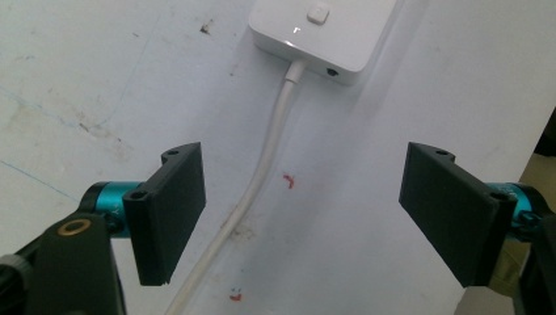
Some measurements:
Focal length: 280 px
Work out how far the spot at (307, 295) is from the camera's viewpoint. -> 206 mm
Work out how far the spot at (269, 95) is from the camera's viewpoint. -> 216 mm
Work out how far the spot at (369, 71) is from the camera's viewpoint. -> 209 mm
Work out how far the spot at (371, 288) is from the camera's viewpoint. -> 202 mm
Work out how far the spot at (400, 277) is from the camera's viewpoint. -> 200 mm
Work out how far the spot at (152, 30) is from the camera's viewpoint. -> 228 mm
